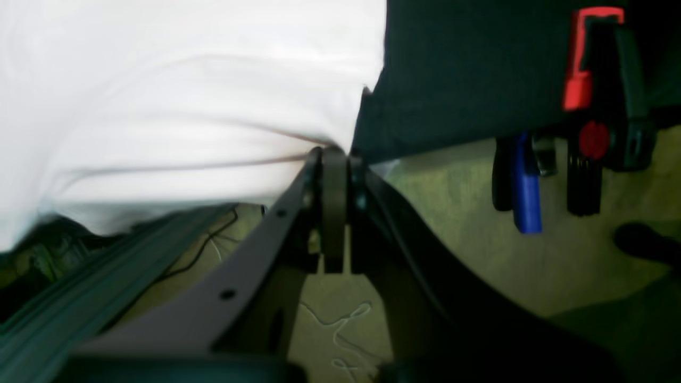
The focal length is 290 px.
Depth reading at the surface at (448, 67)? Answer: ~18 centimeters
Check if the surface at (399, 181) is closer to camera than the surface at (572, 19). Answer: no
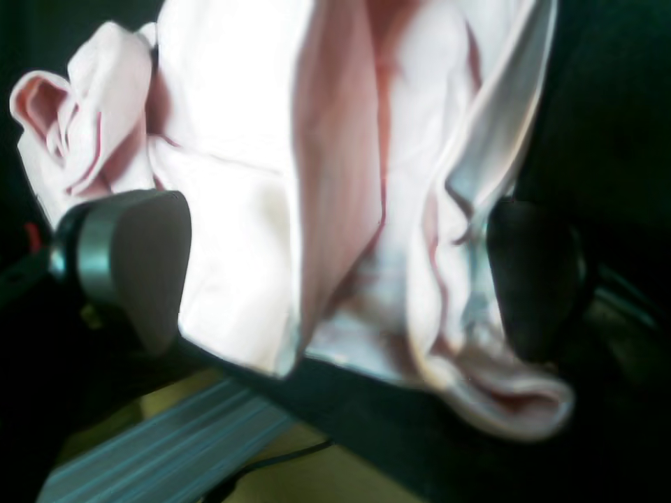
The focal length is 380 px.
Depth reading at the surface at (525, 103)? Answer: ~9 centimeters
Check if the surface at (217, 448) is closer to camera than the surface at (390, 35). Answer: no
